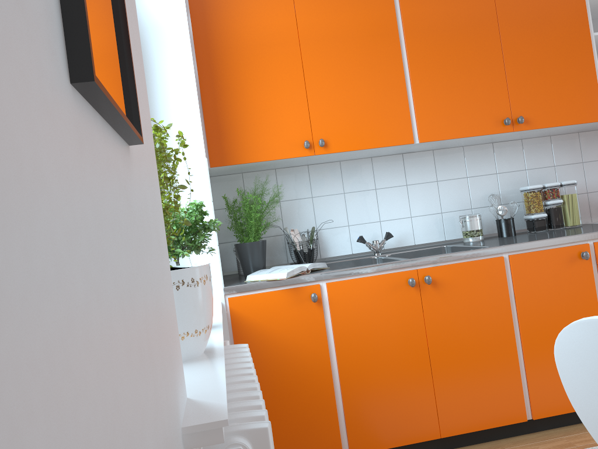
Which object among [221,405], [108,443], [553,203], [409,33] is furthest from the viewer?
[553,203]

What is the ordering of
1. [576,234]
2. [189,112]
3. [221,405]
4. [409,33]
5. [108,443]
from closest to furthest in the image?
[108,443], [221,405], [189,112], [576,234], [409,33]

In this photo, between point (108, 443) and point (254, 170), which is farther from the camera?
point (254, 170)

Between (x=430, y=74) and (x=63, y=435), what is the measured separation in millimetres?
2686

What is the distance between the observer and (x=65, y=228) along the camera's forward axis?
30cm

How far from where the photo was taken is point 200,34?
2.51 metres

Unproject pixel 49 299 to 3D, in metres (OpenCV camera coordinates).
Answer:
(-0.12, 0.04, 0.26)

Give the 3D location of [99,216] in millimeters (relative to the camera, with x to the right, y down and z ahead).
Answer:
(-142, -2, 400)

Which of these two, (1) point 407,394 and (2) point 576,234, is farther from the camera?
(2) point 576,234

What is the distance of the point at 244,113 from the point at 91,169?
2184 millimetres

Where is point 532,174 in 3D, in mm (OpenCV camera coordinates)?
(1487, -264, 3092)

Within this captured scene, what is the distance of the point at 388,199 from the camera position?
297 centimetres

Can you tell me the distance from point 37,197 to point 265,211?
242 cm

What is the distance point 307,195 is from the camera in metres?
2.92

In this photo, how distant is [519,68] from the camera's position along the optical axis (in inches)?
107

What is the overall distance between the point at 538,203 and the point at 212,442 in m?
2.62

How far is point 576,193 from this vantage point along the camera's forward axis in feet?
9.50

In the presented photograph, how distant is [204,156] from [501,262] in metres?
1.40

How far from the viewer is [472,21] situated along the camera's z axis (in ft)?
8.84

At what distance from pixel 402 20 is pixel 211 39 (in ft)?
3.21

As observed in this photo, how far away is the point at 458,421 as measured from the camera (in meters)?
2.28

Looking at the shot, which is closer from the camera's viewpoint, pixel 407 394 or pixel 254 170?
pixel 407 394

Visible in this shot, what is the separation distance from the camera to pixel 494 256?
2343 mm
